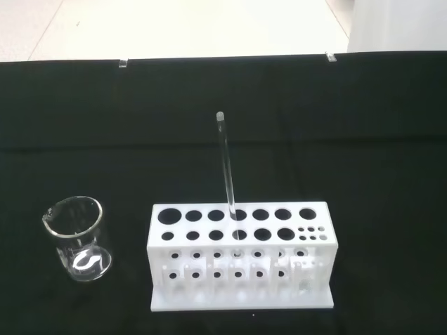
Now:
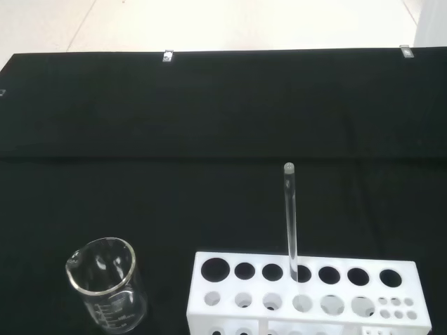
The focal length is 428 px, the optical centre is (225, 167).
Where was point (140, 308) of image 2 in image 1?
[107, 259]
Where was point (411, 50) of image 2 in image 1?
[334, 55]
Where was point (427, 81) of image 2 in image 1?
[347, 79]
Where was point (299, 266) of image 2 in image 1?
[237, 210]
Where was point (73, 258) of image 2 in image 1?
[48, 212]
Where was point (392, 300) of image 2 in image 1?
[308, 228]
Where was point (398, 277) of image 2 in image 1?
[313, 213]
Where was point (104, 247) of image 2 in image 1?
[75, 203]
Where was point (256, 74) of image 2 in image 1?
[204, 76]
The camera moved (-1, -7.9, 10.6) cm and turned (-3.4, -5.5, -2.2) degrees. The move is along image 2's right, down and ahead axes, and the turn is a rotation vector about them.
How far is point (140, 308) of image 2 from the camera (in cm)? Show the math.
Same point in image 1: (107, 259)
Lens distortion: small
With the camera's turn undone = (107, 259) rotated by (3.4, 5.5, 2.2) degrees = (148, 227)
Disparity in y = 227 - 308 = -81 px
Pixels from centre = 227 - 167 = 60 px
Depth = (focal length * move down - pixels from centre * move ahead) / disparity = (428 * (-7.9) - 60 * 10.6) / (-81) = (-3381.2 - 636) / (-81) = -4017.2 / (-81) = 49.6 cm
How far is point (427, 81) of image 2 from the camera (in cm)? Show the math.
Same point in image 1: (347, 79)
Lens distortion: small
With the camera's turn undone = (347, 79) rotated by (3.4, 5.5, 2.2) degrees = (399, 55)
Disparity in x = 399 - 427 = -28 px
Pixels from centre = 399 - 225 = 174 px
Depth = (focal length * move right - pixels from centre * move ahead) / disparity = (428 * (-1) - 174 * 10.6) / (-28) = (-428 - 1844.4) / (-28) = -2272.4 / (-28) = 81.2 cm
